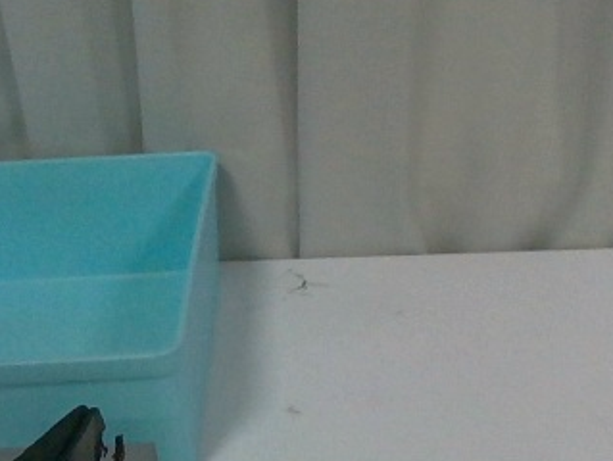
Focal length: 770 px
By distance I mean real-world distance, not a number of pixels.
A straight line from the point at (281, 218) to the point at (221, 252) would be 5.9 centimetres long.
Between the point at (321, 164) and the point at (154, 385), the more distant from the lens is the point at (321, 164).
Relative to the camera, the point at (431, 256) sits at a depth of 62.4 centimetres.
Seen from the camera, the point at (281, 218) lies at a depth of 61.3 centimetres.
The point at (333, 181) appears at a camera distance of 58.5 centimetres.
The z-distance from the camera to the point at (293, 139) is 57.4 centimetres.
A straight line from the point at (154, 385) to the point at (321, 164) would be 25.1 centimetres long.
